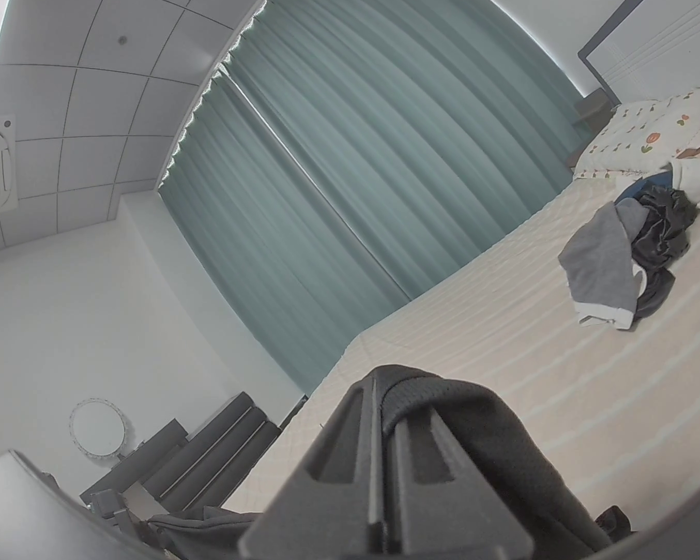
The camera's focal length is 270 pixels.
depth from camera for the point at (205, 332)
243.8 cm

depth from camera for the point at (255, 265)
241.7 cm

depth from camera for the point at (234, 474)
191.5 cm

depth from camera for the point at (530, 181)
130.8 cm

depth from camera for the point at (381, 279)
194.5 cm

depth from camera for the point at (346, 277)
206.5 cm

